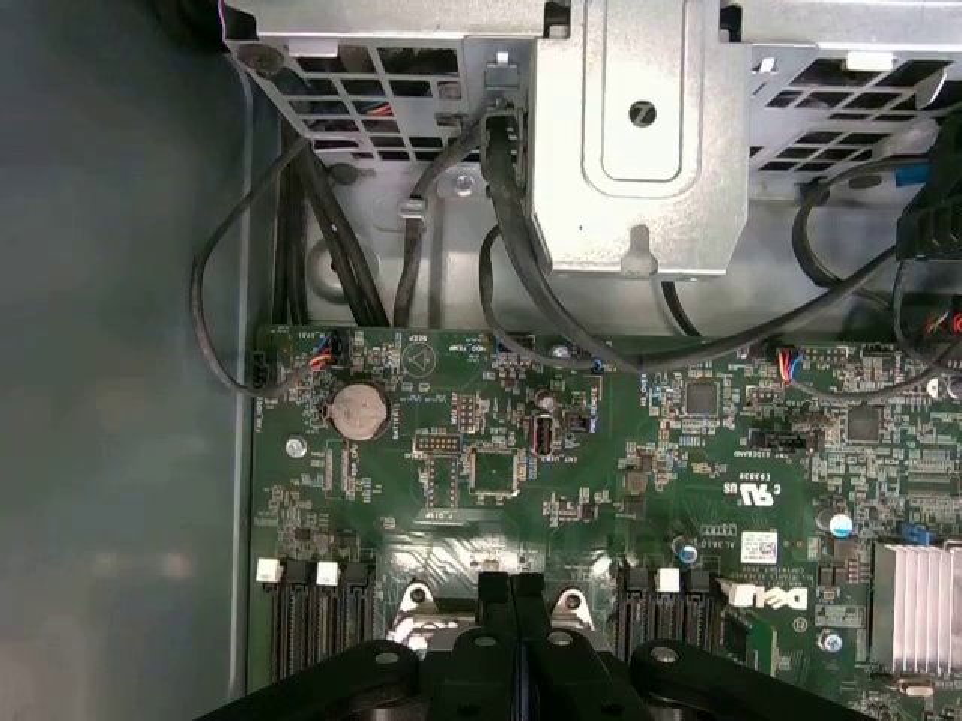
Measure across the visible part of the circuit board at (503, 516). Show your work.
Real size ≈ 24.9 cm
Edges: (252, 504), (945, 539)
Size in the image = √((945 - 252)² + (539 - 504)²) = 694 px
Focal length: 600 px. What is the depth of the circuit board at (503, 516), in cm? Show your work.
Distance = focal length × real size / size in the image = 600 × 24.9 / 694 = 21.5 cm
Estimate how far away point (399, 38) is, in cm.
13.7
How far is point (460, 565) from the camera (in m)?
0.215
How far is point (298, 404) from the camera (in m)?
0.217
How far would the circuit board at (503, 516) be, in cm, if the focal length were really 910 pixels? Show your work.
Distance = focal length × real size / size in the image = 910 × 24.9 / 694 = 32.6 cm
